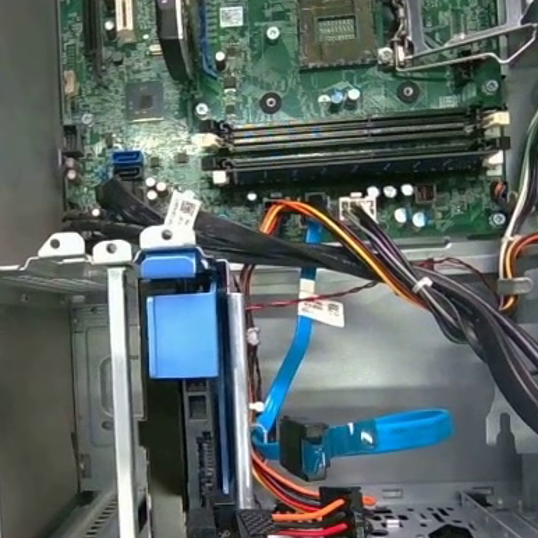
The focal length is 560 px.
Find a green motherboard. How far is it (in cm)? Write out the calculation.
Pixel: (287, 53)
Edges: (64, 109), (494, 109)
Size in the image = 494 - 64 = 430 px
Real size ~ 23.7 cm
Distance = focal length * real size / size in the image = 560 * 23.7 / 430 = 30.9 cm
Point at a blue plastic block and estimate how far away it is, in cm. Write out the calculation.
Pixel: (183, 321)
Edges: (181, 294), (185, 378)
Size in the image = sqrt((185 - 181)**2 + (378 - 294)**2) = 84 px
Real size ~ 2.6 cm
Distance = focal length * real size / size in the image = 560 * 2.6 / 84 = 17.3 cm
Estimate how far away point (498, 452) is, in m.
0.316
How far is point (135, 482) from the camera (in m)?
0.180
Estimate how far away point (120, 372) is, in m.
0.178
